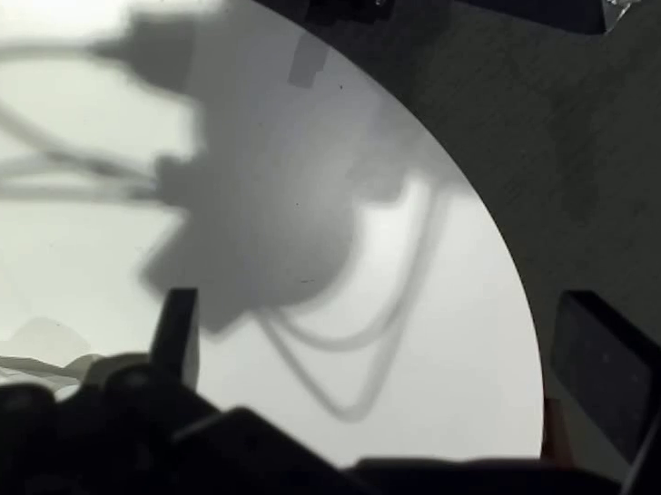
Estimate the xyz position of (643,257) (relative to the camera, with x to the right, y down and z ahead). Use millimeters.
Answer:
(717, 20, 1643)

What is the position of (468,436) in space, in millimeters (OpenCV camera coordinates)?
(126, 176, 648)

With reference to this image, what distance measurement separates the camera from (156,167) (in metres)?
0.474

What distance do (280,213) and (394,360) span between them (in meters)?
0.175

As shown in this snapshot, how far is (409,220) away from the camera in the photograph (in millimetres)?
544

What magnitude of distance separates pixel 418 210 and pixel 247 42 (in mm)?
190

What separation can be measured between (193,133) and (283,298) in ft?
0.509

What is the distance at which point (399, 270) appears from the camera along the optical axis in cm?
56.0

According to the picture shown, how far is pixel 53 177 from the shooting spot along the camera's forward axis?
0.456 m

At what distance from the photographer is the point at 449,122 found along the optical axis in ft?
4.594

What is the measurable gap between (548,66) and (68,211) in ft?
3.862

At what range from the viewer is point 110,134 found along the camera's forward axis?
45.7 cm

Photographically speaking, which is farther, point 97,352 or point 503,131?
point 503,131

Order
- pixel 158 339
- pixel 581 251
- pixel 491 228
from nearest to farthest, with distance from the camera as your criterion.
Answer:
1. pixel 158 339
2. pixel 491 228
3. pixel 581 251

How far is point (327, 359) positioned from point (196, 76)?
26.3 centimetres

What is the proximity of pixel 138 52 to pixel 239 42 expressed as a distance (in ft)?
0.230

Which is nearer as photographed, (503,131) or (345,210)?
(345,210)

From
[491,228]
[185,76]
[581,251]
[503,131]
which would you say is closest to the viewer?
[185,76]

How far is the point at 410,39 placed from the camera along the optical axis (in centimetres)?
131.2

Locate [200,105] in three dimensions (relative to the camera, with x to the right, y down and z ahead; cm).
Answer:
(-9.3, -10.2, 46.6)

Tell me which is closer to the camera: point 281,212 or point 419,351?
point 281,212

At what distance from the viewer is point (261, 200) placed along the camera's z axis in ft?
1.660

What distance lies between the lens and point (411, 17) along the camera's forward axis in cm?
129.6
